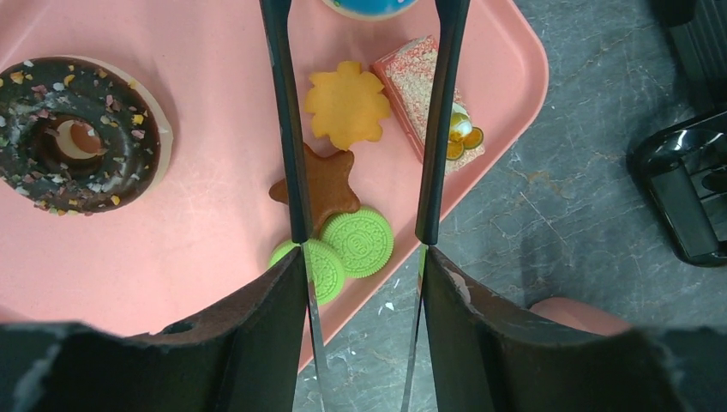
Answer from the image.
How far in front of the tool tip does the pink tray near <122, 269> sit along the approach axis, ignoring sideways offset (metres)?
0.021 metres
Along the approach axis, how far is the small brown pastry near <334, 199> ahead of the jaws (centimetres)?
5.2 centimetres
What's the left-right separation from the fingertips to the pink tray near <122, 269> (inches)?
left: 5.2 inches
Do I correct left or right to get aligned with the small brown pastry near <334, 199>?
left
